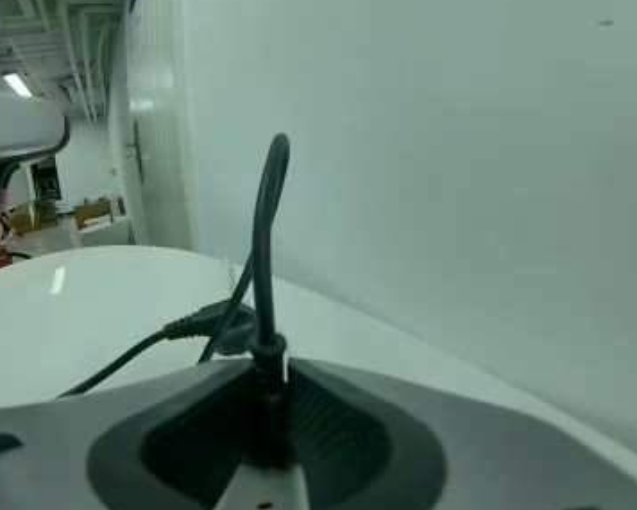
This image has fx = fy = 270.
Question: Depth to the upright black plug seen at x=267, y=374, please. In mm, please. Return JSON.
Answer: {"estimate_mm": 101}

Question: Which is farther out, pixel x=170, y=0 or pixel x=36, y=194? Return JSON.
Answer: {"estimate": "pixel x=36, y=194"}

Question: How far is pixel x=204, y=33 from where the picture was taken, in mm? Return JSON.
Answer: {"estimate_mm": 360}

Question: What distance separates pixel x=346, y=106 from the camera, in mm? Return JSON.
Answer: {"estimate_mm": 223}

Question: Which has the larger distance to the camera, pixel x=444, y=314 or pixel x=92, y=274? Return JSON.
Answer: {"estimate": "pixel x=92, y=274"}

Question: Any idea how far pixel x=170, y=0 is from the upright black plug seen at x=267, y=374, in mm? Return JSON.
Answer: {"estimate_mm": 797}

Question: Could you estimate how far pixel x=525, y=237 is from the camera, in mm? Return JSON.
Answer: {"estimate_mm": 156}

